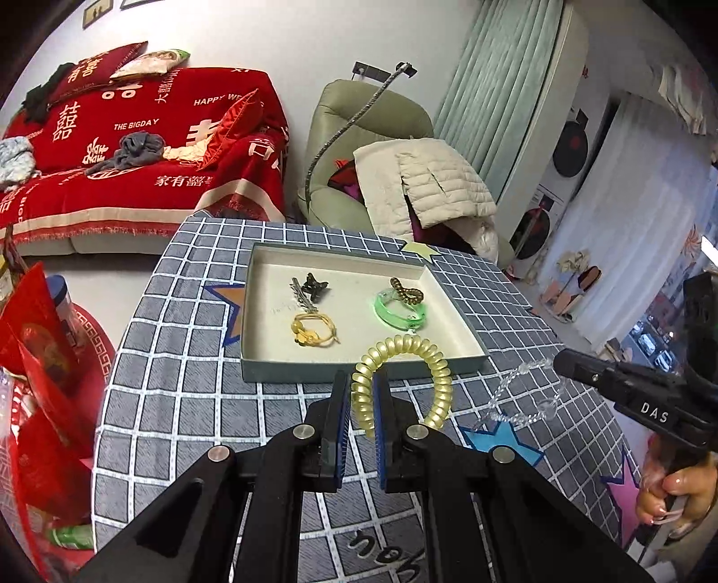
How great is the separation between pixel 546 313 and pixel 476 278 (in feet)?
6.488

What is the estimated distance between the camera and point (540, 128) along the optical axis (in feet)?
3.469

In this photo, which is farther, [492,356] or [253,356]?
[492,356]

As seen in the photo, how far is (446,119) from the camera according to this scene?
150.9cm

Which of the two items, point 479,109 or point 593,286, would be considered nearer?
point 479,109

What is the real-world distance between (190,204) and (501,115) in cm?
156.6

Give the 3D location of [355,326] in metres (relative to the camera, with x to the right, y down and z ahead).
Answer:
(-0.009, 0.024, 0.344)

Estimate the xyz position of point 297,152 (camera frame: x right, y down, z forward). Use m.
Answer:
(-0.411, -0.986, 1.536)

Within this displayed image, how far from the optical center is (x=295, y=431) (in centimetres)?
7.9

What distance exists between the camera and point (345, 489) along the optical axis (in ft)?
0.621

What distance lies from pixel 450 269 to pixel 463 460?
549 millimetres

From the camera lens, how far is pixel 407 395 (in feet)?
0.939

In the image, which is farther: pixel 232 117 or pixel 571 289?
pixel 571 289

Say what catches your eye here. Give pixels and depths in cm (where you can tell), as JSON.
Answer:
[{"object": "grey tray", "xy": [299, 371], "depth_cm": 24.4}, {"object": "yellow coil hair tie", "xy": [404, 354]}]

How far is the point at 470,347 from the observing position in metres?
0.355

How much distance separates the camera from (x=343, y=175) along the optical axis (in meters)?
1.033

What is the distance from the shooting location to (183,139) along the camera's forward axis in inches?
40.44

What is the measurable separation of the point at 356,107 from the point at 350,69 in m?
0.572
